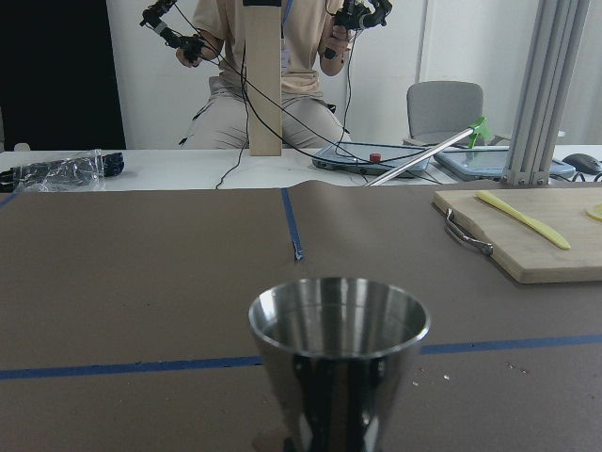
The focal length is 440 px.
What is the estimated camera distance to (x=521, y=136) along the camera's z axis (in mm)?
678

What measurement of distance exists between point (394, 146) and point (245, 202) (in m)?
0.761

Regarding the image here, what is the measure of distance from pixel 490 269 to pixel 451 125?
1.959 meters

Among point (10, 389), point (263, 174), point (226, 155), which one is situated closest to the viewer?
point (10, 389)

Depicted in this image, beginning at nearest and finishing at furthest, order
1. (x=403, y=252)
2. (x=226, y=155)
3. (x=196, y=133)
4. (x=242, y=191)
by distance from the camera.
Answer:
(x=403, y=252)
(x=242, y=191)
(x=226, y=155)
(x=196, y=133)

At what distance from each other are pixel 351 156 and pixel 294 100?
57.3 cm

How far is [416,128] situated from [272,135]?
3.819 feet

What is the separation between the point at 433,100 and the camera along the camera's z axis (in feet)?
7.109

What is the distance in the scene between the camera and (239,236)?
525 mm

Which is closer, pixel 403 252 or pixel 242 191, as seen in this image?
pixel 403 252

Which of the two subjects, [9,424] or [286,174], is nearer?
[9,424]

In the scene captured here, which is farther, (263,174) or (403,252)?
(263,174)

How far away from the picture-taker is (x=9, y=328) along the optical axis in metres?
0.357

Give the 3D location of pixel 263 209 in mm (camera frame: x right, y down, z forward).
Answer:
(-52, -26, 607)

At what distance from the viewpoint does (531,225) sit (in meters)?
0.515

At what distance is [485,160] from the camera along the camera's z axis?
114.4cm

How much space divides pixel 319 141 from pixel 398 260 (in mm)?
1107

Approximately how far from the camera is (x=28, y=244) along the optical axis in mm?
498

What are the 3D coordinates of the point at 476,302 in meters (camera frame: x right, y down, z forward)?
(0.161, 0.068, 0.402)

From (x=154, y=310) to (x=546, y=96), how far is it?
62.3 centimetres

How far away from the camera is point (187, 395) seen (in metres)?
0.293

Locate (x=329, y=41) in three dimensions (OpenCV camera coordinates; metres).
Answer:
(0.098, -0.646, 1.516)

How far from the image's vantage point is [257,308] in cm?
22.0
